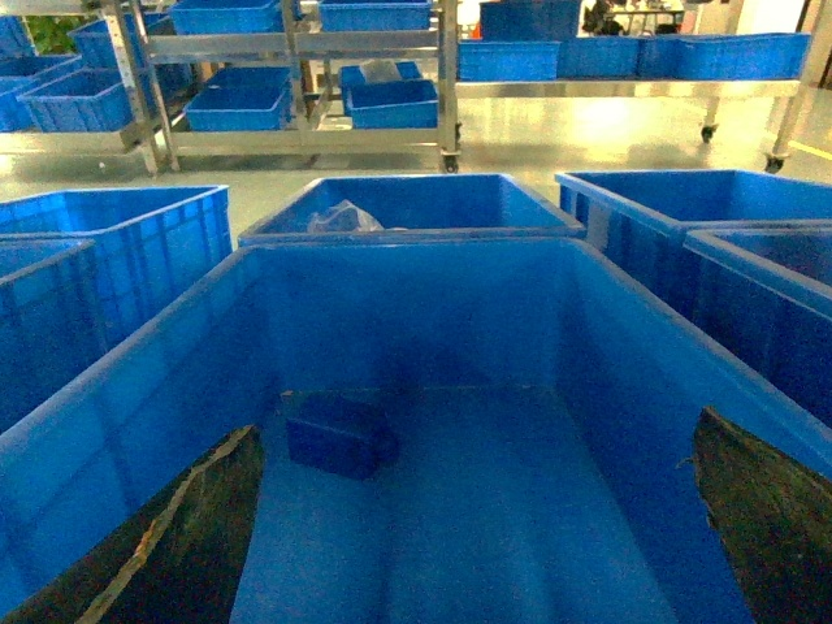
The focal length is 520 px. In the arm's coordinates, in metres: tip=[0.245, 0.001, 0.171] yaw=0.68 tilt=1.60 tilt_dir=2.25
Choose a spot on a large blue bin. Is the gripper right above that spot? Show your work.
Large blue bin: pixel (541, 390)
Where the gripper would land: below the image
Error right in the image ≈ 0.104 m
Error up in the image ≈ 0.348 m
Image right, in the arm's axes = (cos(yaw), sin(yaw)) = (cos(0.68), sin(0.68)) = (0.778, 0.629)
Image up, in the arm's axes = (-sin(yaw), cos(yaw)) = (-0.629, 0.778)
Move = error right × image right + error up × image up = 0.104 × (0.778, 0.629) + 0.348 × (-0.629, 0.778) = (-0.138, 0.336) m
Target = tip + move = (0.245, 0.001) + (-0.138, 0.336) = (0.107, 0.337) m
Distance to move = √((-0.138)² + 0.336²) = 0.363 m
Lined up (within 0.02 m)? 0.363 ≥ 0.02, so no
